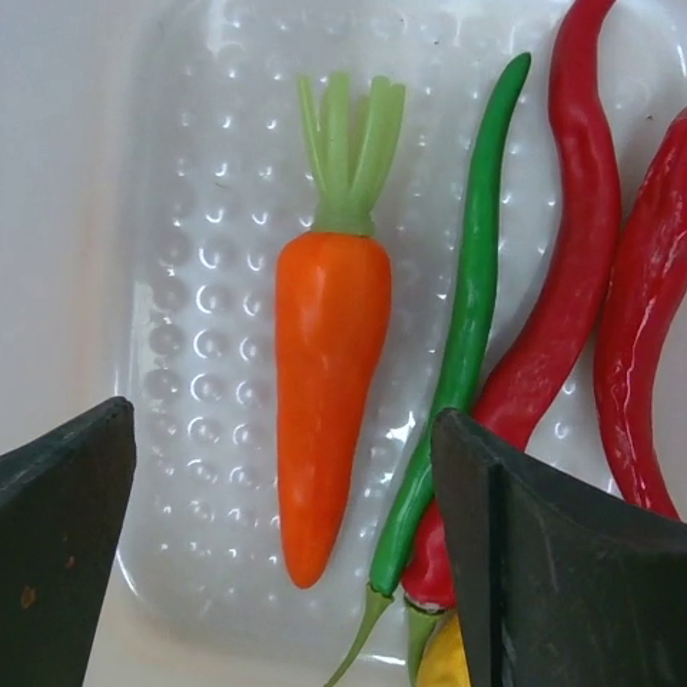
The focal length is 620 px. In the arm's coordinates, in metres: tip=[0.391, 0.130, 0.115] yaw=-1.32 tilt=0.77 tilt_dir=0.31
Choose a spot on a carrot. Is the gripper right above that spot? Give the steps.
Carrot: pixel (335, 265)
Where the gripper would land: (301, 372)
Gap right in the image ≈ 0.012 m
Gap up in the image ≈ 0.037 m
Image right, in the arm's axes = (cos(yaw), sin(yaw)) = (cos(-1.32), sin(-1.32)) = (0.248, -0.969)
Image up, in the arm's axes = (-sin(yaw), cos(yaw)) = (0.969, 0.248)
Move = gap right × image right + gap up × image up = 0.012 × (0.248, -0.969) + 0.037 × (0.969, 0.248) = (0.039, -0.002) m
Goal = tip + move = (0.391, 0.130) + (0.039, -0.002) = (0.430, 0.128) m
Distance to move = √(0.039² + (-0.002)²) = 0.039 m
Lined up (within 0.02 m)? 0.039 ≥ 0.02, so no
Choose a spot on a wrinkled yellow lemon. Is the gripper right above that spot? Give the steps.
Wrinkled yellow lemon: pixel (448, 654)
Where the gripper would land: (301, 372)
Gap right in the image ≈ 0.052 m
Gap up in the image ≈ -0.104 m
Image right, in the arm's axes = (cos(yaw), sin(yaw)) = (cos(-1.32), sin(-1.32)) = (0.248, -0.969)
Image up, in the arm's axes = (-sin(yaw), cos(yaw)) = (0.969, 0.248)
Move = gap right × image right + gap up × image up = 0.052 × (0.248, -0.969) + (-0.104) × (0.969, 0.248) = (-0.088, -0.076) m
Goal = tip + move = (0.391, 0.130) + (-0.088, -0.076) = (0.303, 0.054) m
Distance to move = √((-0.088)² + (-0.076)²) = 0.116 m
Lined up (within 0.02 m)? 0.116 ≥ 0.02, so no
